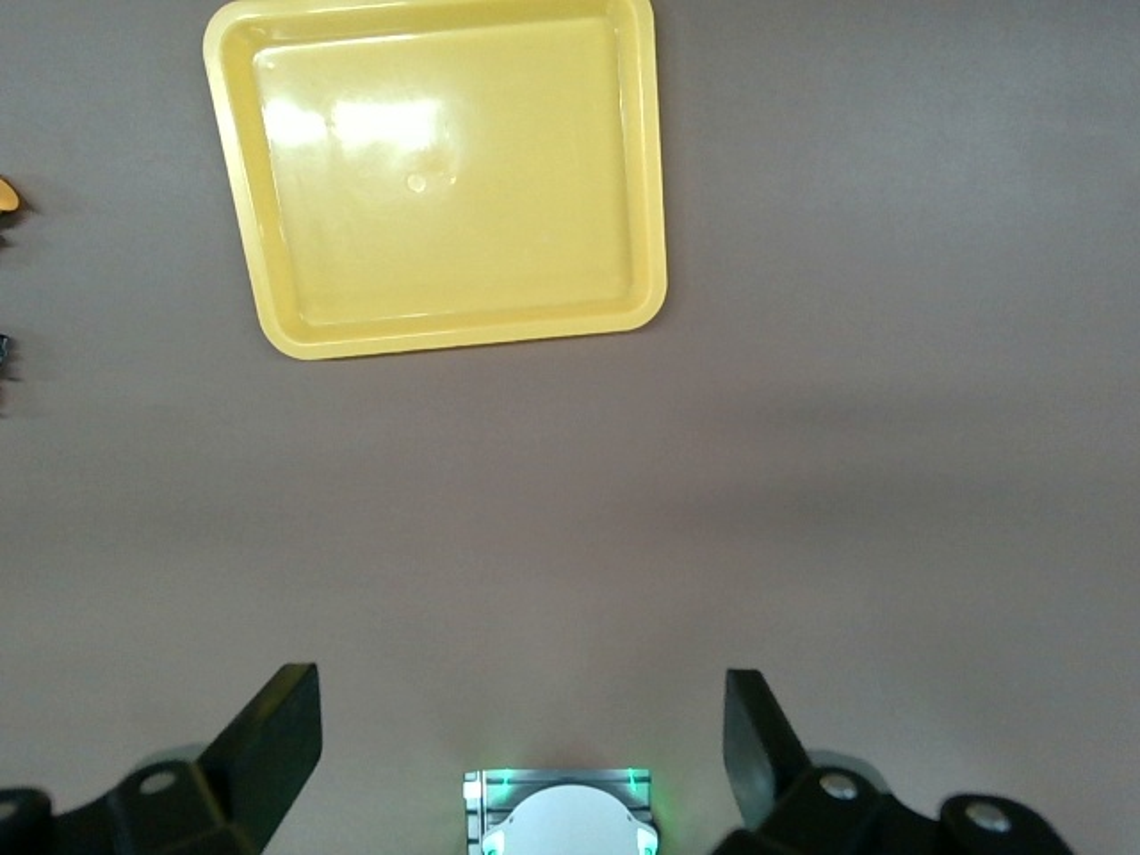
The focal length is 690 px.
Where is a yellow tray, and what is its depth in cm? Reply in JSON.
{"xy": [446, 161], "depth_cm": 55.6}
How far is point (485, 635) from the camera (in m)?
0.680
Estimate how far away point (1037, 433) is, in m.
0.634
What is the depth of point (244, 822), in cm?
11.5
